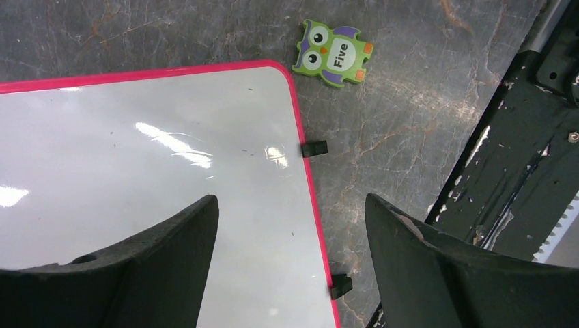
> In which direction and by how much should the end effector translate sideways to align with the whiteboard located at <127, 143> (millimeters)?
111 mm left to line up with the whiteboard located at <127, 143>.
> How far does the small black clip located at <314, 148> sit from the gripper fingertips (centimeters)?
It's 14.4 cm.
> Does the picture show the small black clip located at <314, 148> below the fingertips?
No.
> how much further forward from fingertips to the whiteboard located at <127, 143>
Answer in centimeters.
Approx. 5.9 cm.
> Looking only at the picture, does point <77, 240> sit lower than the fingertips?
Yes.
